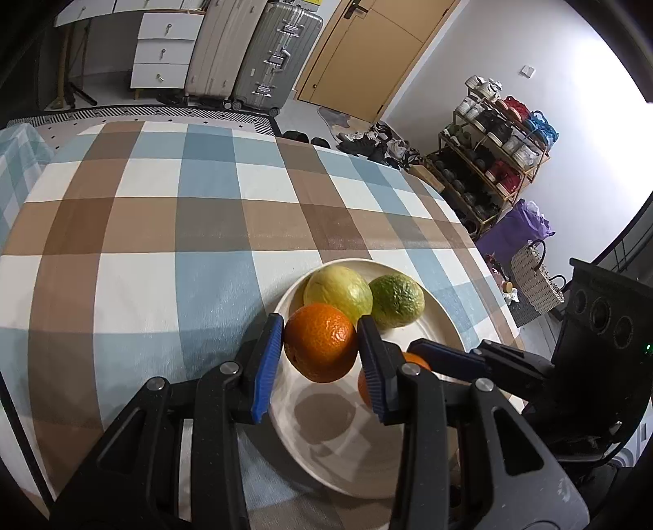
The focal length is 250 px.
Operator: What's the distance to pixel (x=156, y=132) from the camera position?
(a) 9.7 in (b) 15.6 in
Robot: a
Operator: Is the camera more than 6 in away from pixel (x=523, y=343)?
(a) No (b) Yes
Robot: b
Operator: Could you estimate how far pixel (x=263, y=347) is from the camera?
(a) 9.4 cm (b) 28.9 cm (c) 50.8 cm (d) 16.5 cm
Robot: a
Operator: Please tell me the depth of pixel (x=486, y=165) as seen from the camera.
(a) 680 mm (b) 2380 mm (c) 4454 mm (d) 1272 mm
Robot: d
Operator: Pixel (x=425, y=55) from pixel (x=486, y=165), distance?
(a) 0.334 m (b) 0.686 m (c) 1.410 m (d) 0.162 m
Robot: c
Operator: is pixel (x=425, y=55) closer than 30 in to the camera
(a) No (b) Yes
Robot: a
